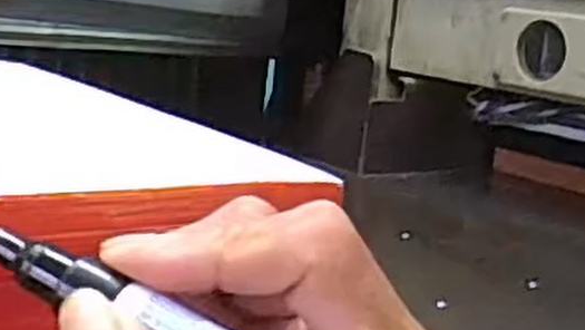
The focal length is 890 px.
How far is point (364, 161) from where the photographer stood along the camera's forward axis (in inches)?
34.31

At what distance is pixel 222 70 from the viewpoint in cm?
110.3

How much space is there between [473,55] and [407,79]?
0.296ft

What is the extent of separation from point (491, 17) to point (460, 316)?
360 millimetres

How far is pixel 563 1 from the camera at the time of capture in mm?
725

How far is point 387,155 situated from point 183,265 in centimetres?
69.7

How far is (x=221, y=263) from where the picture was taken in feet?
0.638

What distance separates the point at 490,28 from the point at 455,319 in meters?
0.356

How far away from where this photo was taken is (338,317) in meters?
0.195

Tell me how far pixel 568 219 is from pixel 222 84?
455mm

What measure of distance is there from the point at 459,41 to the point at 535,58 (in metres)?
0.093

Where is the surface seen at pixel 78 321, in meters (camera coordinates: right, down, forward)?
(-0.043, 0.032, 0.188)

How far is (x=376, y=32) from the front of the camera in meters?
0.898

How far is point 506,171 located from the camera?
0.947 m

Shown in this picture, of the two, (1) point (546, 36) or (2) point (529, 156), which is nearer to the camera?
(1) point (546, 36)

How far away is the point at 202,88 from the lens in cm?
111.1

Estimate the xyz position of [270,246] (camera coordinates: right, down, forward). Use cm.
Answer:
(-0.5, 1.7, 19.3)

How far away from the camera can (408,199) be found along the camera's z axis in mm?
767

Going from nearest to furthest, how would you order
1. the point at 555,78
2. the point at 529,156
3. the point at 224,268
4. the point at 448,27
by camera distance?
the point at 224,268
the point at 555,78
the point at 448,27
the point at 529,156

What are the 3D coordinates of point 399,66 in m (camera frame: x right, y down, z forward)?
(0.108, -0.099, 0.886)

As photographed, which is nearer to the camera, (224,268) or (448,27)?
(224,268)

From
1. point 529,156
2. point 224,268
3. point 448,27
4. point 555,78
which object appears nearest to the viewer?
point 224,268
